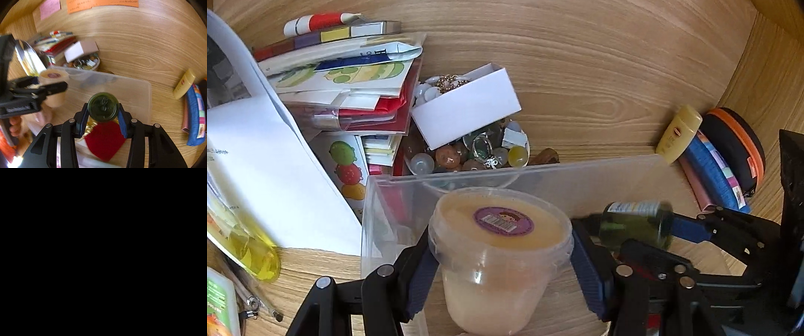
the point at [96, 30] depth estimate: 7.4 in
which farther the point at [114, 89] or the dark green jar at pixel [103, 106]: the point at [114, 89]
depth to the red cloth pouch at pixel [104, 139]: 4.7 in
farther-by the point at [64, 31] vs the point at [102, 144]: 3.8 in
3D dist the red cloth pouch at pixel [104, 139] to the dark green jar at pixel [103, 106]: 2.8 in
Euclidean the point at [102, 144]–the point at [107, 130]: 1.2 in
